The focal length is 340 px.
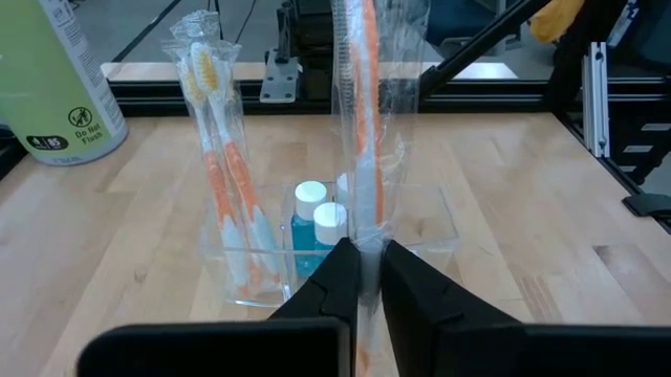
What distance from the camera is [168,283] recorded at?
0.293 m

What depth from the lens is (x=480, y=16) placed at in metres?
1.695

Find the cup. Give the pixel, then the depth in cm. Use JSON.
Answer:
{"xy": [428, 226], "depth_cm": 34.6}

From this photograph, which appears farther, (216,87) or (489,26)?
(489,26)

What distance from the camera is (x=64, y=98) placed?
0.356 meters

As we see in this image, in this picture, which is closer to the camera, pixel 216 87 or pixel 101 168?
pixel 216 87

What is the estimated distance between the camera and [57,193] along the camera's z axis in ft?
1.210

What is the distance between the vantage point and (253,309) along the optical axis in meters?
0.278

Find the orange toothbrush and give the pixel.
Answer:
(362, 126)

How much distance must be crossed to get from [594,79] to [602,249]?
0.813 feet

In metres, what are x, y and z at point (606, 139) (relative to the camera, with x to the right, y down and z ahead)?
(0.352, -0.069, 0.441)

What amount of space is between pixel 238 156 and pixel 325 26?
0.850 feet

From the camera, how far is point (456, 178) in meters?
0.401

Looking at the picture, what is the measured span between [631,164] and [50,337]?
80.0 cm

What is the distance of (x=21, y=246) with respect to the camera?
0.317m

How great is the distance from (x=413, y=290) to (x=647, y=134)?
2.208 feet

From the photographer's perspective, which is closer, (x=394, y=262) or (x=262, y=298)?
(x=394, y=262)

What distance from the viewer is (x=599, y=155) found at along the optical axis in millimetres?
436

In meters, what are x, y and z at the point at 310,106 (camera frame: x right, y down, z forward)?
(-0.039, -0.123, 0.486)
